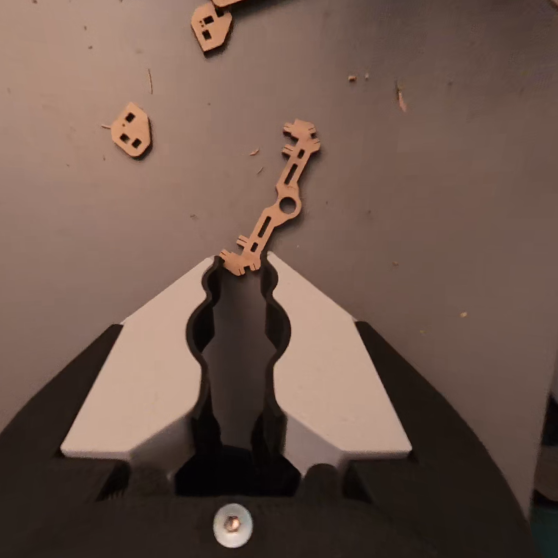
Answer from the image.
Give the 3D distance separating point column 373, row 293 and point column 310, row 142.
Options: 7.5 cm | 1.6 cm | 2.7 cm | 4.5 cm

7.5 cm

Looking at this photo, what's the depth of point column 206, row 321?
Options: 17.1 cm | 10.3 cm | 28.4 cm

10.3 cm

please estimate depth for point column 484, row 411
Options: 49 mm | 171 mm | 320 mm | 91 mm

171 mm

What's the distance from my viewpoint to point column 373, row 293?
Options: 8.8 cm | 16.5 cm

16.5 cm

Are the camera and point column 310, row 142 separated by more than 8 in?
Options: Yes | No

No

